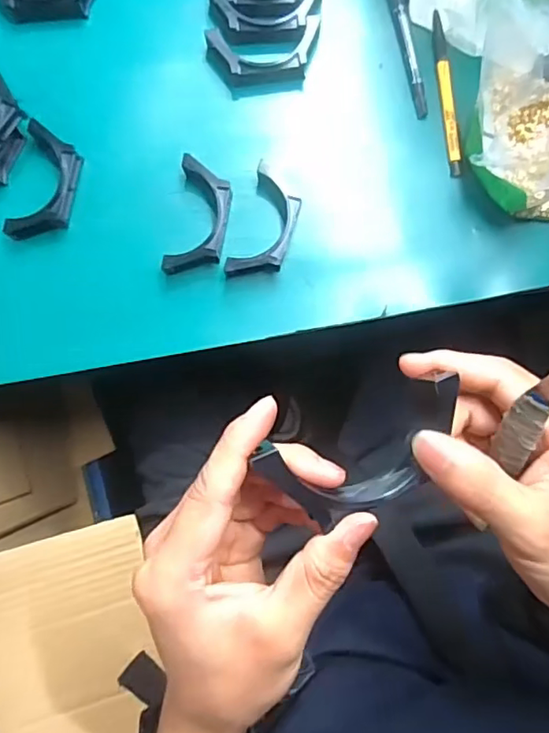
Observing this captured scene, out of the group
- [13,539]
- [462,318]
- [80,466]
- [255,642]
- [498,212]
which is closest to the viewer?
[255,642]

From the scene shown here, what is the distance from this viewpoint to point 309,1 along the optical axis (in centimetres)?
44.3

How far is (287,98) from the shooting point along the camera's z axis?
46.9 cm

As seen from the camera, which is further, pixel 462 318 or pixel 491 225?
pixel 462 318

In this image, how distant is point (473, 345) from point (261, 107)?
649mm

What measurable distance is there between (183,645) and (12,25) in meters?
0.489

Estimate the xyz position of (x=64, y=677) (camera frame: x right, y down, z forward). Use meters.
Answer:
(-0.180, 0.269, 0.505)

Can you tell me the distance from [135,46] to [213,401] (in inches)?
24.10

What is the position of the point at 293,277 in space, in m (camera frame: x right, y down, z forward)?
(0.016, -0.073, 0.455)

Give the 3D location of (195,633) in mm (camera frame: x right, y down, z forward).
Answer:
(-30, 102, 219)

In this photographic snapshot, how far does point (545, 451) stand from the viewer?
0.763ft

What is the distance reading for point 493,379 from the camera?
0.238 m

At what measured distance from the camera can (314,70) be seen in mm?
470

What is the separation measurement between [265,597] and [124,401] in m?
0.742

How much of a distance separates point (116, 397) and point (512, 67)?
717 mm

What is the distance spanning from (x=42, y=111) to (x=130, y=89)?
7.2 centimetres

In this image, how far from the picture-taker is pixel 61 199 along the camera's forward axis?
449mm

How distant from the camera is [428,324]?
98.7cm

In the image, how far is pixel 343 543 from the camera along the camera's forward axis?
0.216 metres

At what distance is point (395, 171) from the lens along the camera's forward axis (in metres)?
0.458

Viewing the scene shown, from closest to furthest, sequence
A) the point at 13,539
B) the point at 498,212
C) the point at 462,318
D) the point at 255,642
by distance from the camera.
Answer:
the point at 255,642 → the point at 498,212 → the point at 13,539 → the point at 462,318

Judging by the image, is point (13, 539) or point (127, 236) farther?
point (13, 539)

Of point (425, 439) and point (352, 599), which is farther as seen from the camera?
point (352, 599)
